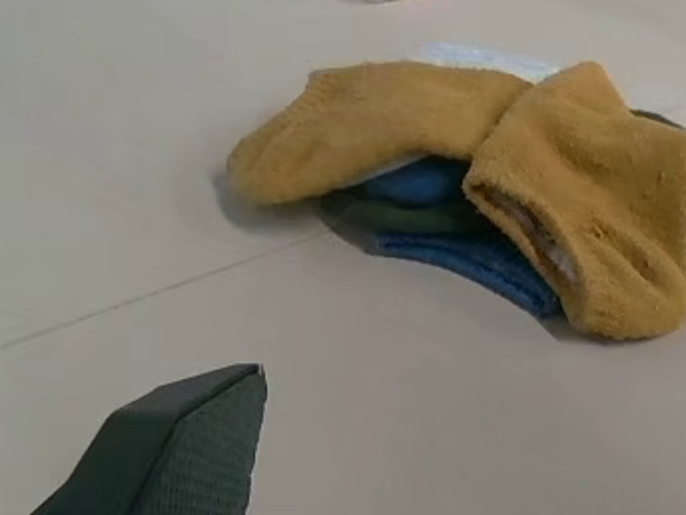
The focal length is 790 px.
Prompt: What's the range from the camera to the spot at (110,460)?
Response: approximately 73 millimetres

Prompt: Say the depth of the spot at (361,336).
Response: approximately 249 millimetres

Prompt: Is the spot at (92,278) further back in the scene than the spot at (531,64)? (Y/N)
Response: N

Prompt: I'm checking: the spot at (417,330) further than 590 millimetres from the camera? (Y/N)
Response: N

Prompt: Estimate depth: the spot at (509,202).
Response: approximately 276 millimetres

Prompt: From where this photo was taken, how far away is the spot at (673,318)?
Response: approximately 251 millimetres

